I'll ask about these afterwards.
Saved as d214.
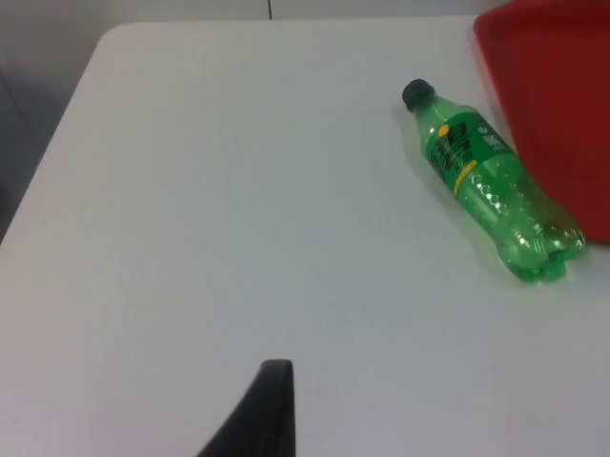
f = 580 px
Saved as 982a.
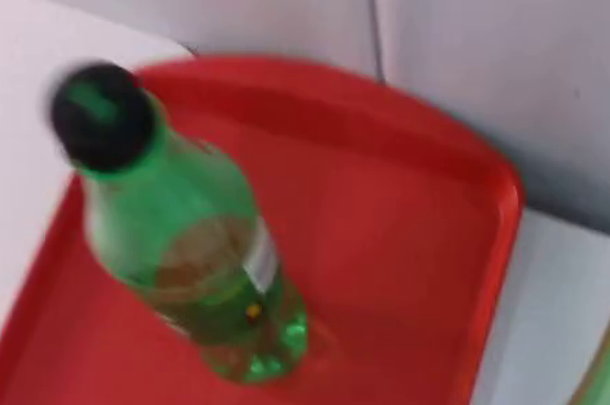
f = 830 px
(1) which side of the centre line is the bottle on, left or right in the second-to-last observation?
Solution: right
